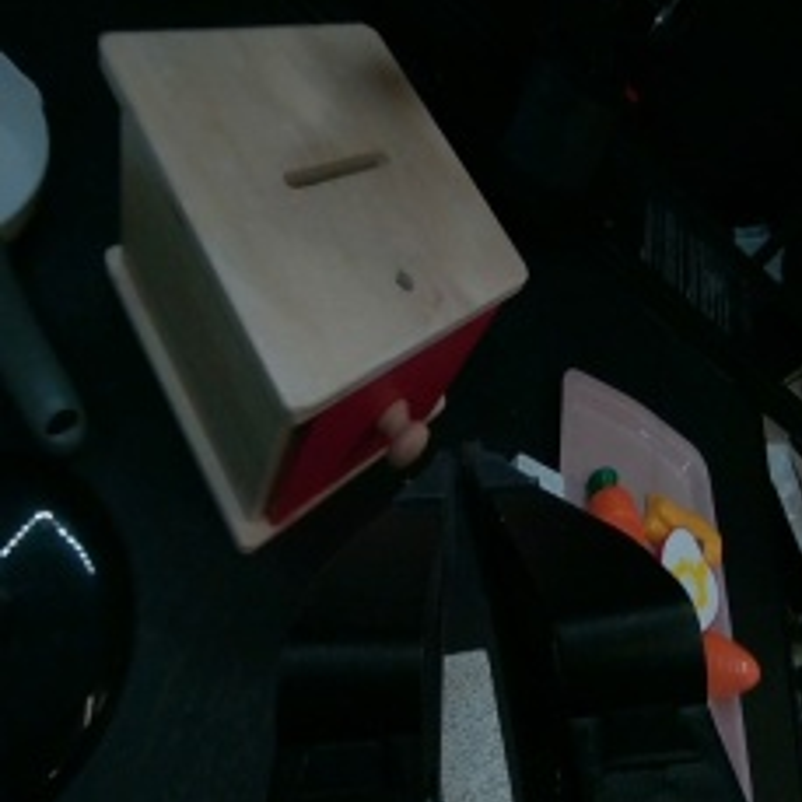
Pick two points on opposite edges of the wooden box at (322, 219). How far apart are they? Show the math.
Real size ≈ 16.1 cm
Edge pixels: (129, 316), (452, 155)
Size in the image = √((452 - 129)² + (316 - 155)²) = 361 px
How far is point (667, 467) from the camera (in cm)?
39.1
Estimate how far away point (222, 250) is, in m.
0.184
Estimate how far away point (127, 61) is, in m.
0.196
